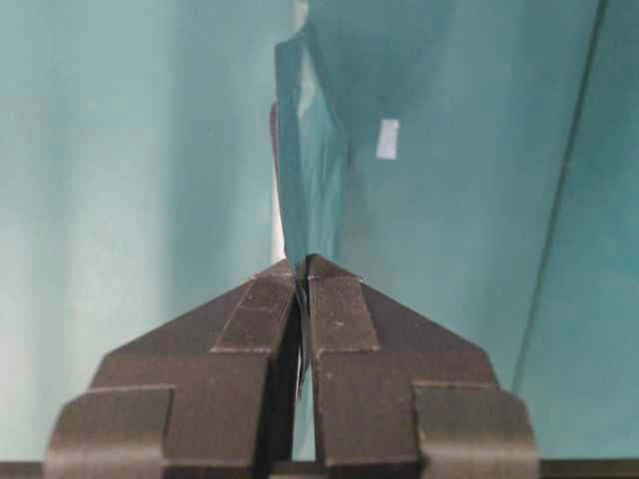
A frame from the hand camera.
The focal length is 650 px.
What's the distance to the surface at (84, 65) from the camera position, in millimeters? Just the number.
283
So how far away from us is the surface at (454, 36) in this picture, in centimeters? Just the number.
28.9
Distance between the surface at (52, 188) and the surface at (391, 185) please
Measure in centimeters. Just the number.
16.0
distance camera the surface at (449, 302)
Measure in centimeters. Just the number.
33.8
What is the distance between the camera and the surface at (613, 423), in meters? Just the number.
0.374
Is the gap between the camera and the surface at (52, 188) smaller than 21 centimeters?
No.
